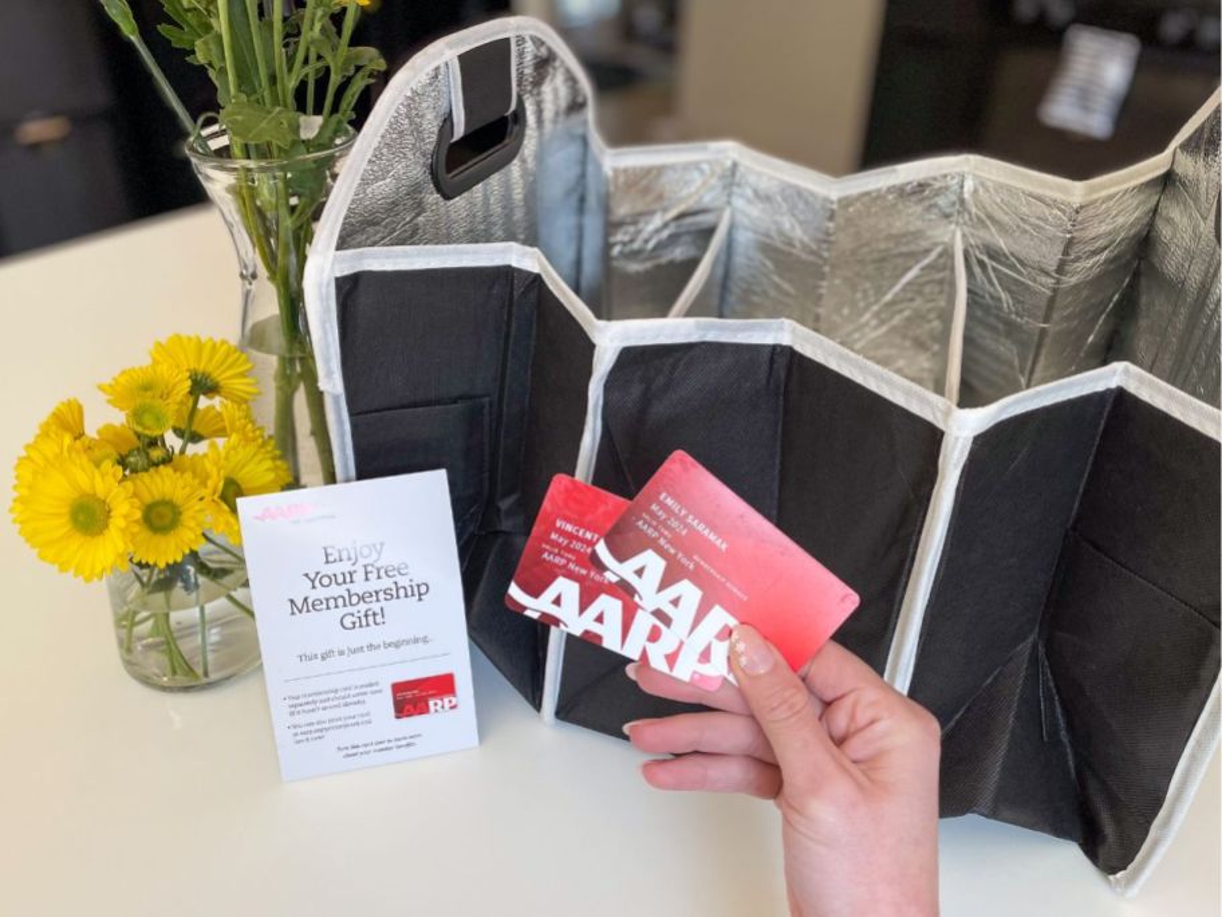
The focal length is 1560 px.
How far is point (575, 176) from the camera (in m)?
1.039
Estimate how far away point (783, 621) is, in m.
0.779
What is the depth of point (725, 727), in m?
0.845
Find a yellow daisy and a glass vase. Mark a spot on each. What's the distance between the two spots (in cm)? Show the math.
Yellow daisy: at (77, 515), depth ~ 79.2 cm
Glass vase: at (276, 284), depth ~ 85.7 cm
Offset across the image ~ 15.2 cm
Depth offset = 85.7 - 79.2 = 6.5 cm
Distance = sqrt(offset across the image**2 + depth offset**2) = sqrt(15.2**2 + 6.5**2) = 16.5 cm
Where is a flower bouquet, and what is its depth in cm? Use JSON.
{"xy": [160, 507], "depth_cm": 80.8}
